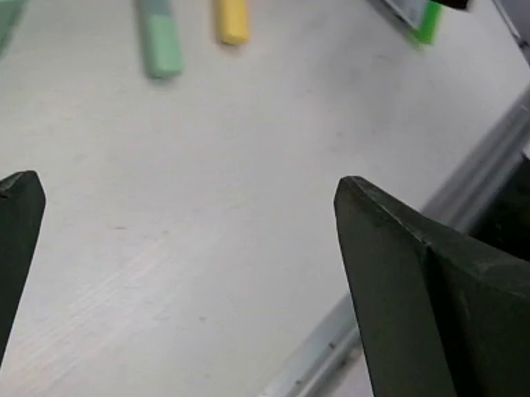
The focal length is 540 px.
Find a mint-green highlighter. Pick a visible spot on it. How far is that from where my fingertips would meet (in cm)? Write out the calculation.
Where the fingertips would meet: at (185, 187), depth ~ 14.9 cm
Mint-green highlighter: at (158, 30), depth ~ 39.6 cm
Forward = object depth - fingertip depth = 39.6 - 14.9 = 24.7 cm
Right of the fingertips ~ -2.9 cm
Down from the fingertips ~ -8.6 cm
Distance = sqrt(forward**2 + right**2 + down**2) = sqrt(24.7**2 + (-2.9)**2 + (-8.6)**2) = 26.3 cm
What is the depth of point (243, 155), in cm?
42.5
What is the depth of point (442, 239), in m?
0.095
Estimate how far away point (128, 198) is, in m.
0.371
